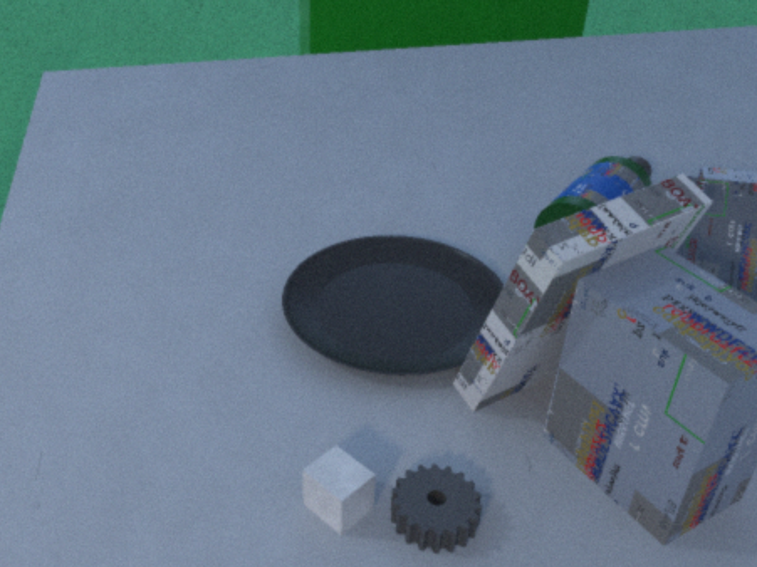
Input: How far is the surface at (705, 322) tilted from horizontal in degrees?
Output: About 0 degrees
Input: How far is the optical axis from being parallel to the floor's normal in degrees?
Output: About 53 degrees
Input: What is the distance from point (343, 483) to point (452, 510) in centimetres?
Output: About 7.1 centimetres
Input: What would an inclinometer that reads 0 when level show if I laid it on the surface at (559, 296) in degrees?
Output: About 73 degrees
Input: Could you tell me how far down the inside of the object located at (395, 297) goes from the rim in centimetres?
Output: About 1.1 centimetres
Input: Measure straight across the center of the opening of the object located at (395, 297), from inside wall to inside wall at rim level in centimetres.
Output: About 18.6 centimetres
